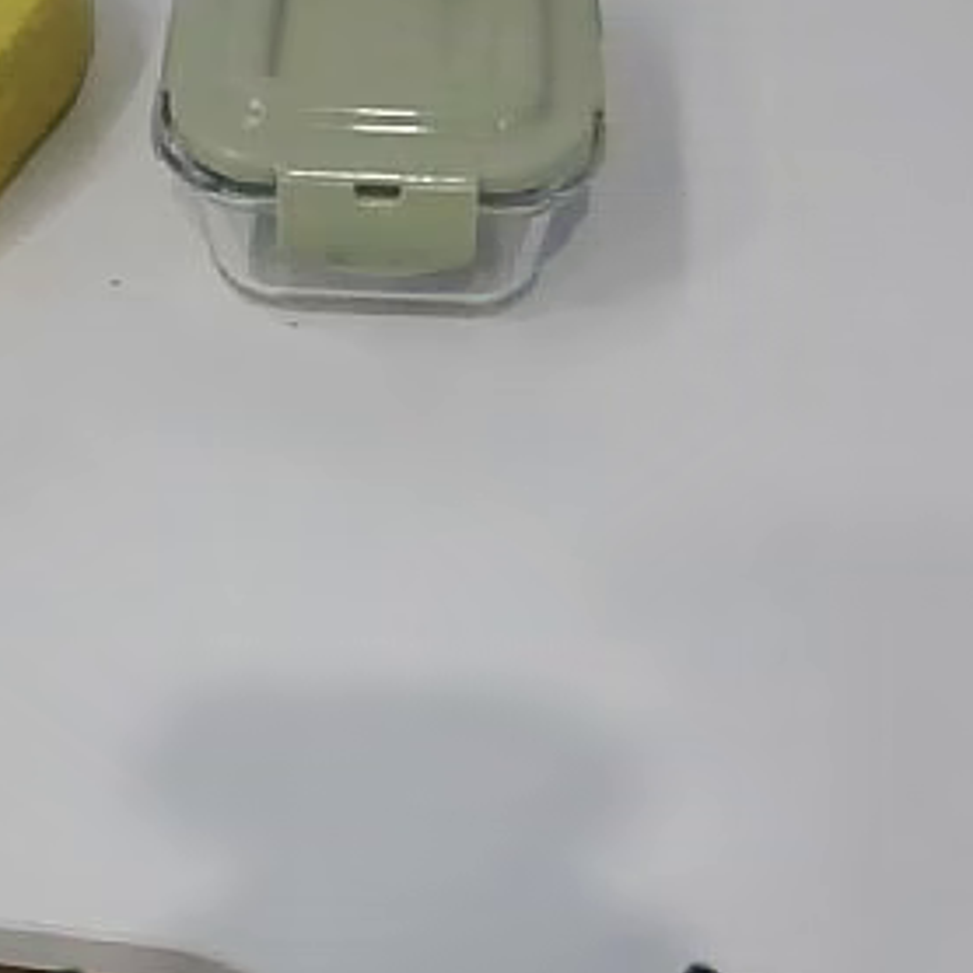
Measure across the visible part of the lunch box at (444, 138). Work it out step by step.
True size ≈ 10.4 cm
Endpoints: (155, 138), (603, 138)
Apparent size = 603 - 155 = 448 px
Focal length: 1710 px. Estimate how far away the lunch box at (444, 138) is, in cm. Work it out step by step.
Distance from the camera = focal length × true size / apparent size = 1710 × 10.4 / 448 = 39.7 cm
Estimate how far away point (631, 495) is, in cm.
40.9
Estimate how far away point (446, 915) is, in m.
0.345
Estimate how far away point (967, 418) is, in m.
0.425
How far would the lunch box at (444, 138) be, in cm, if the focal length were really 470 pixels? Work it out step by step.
Distance from the camera = focal length × true size / apparent size = 470 × 10.4 / 448 = 10.9 cm
